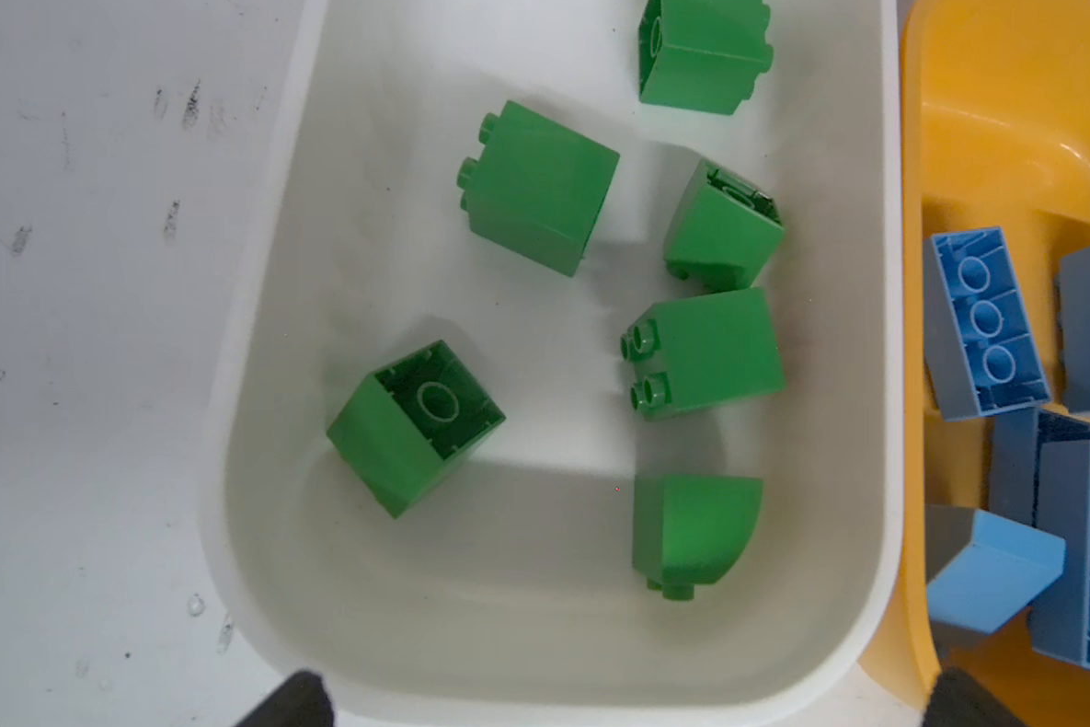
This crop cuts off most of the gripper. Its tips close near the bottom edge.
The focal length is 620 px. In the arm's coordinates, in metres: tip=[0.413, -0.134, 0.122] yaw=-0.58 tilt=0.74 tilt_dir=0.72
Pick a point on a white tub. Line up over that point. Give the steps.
White tub: pixel (472, 698)
Spot straight below the gripper: (534, 603)
Gap right in the image ≈ -0.020 m
Gap up in the image ≈ -0.010 m
Image right, in the arm's axes = (cos(yaw), sin(yaw)) = (cos(-0.58), sin(-0.58)) = (0.836, -0.548)
Image up, in the arm's axes = (-sin(yaw), cos(yaw)) = (0.548, 0.836)
Move = gap right * image right + gap up * image up = -0.020 * (0.836, -0.548) + (-0.010) * (0.548, 0.836) = (-0.022, 0.003) m
Target = tip + move = (0.413, -0.134) + (-0.022, 0.003) = (0.391, -0.131) m
Distance to move = sqrt((-0.022)^2 + 0.003^2) = 0.022 m
Lined up already (within 0.02 m)? 0.022 >= 0.02, so no
